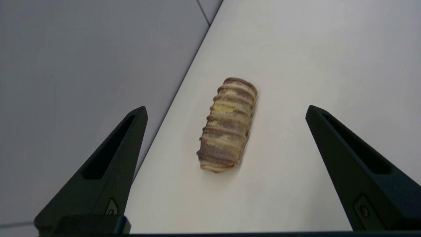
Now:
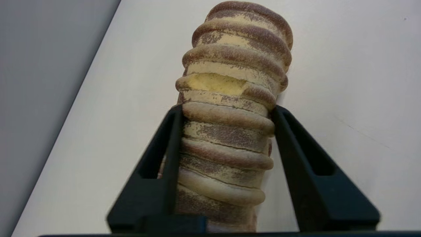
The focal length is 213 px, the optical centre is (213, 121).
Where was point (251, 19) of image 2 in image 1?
[238, 84]
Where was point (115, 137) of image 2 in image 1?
[182, 132]
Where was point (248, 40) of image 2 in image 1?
[236, 92]
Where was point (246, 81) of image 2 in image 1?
[235, 107]
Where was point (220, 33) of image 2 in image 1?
[226, 90]
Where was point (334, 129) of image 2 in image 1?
[277, 128]
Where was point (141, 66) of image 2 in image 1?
[195, 100]
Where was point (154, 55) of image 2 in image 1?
[201, 96]
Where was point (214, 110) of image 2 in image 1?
[223, 116]
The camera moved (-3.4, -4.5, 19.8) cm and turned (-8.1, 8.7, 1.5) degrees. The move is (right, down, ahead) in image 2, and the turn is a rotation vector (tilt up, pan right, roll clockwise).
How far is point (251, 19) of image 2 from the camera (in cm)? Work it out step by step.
Same point in image 1: (238, 84)
Lens distortion: small
With the camera's turn undone = (238, 84) rotated by (8.1, -8.7, -1.5) degrees = (204, 52)
Shift in x = 204 − 251 = -47 px
Pixels from centre = 204 − 213 = -9 px
Depth = (focal length × move right − pixels from centre × move ahead) / shift = (213 × (-3.4) − (-9) × 19.8) / (-47) = (-724.2 − (-178.2)) / (-47) = -546 / (-47) = 11.6 cm
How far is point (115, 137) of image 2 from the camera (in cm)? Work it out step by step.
Same point in image 1: (182, 132)
Lens distortion: small
With the camera's turn undone = (182, 132) rotated by (8.1, -8.7, -1.5) degrees = (148, 103)
Shift in y = 103 − 137 = -34 px
Pixels from centre = 103 − 121 = -18 px
Depth = (focal length × move down − pixels from centre × move ahead) / shift = (213 × (-4.5) − (-18) × 19.8) / (-34) = (-958.5 − (-356.4)) / (-34) = -602.1 / (-34) = 17.7 cm
